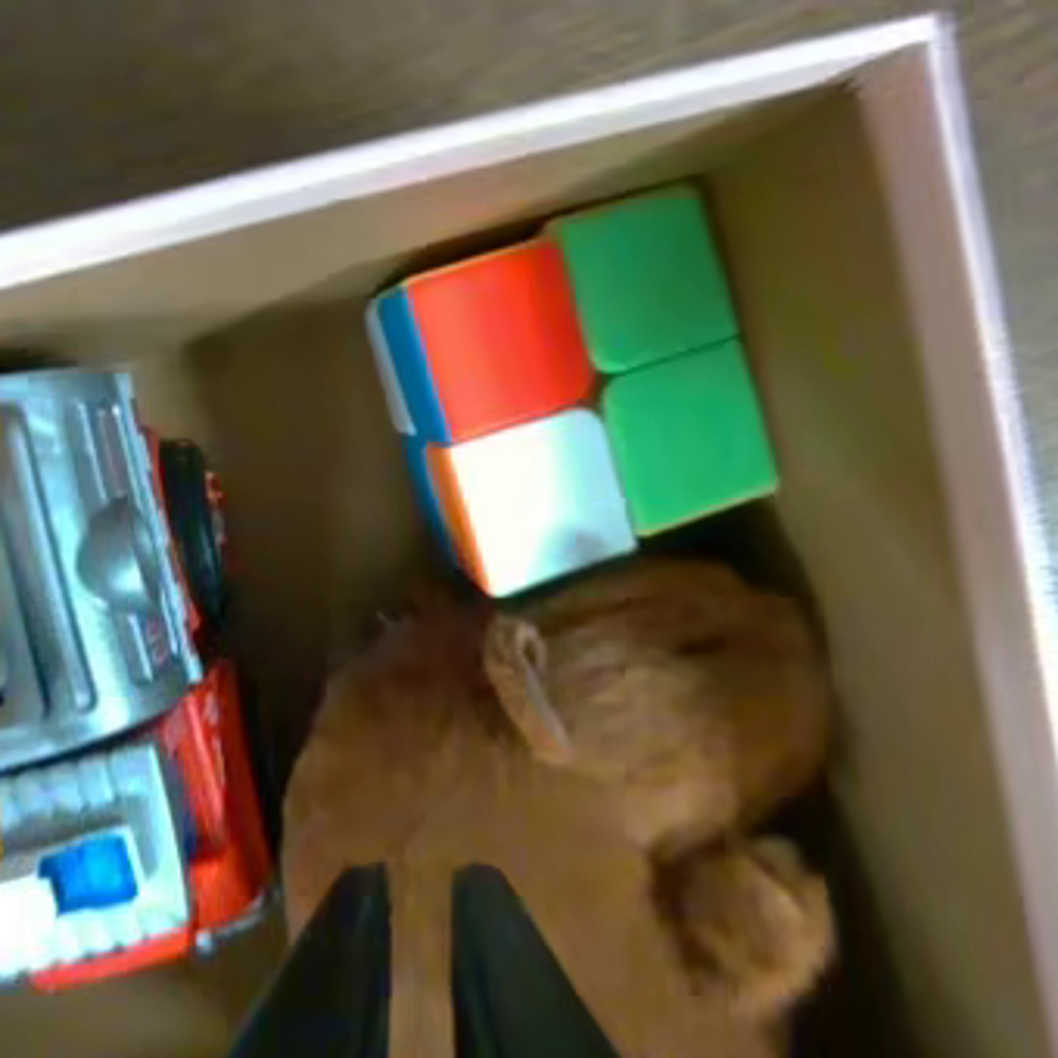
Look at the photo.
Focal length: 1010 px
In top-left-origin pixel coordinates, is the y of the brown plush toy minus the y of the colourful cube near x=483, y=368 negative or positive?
positive
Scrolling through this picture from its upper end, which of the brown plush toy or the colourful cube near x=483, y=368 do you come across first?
the colourful cube
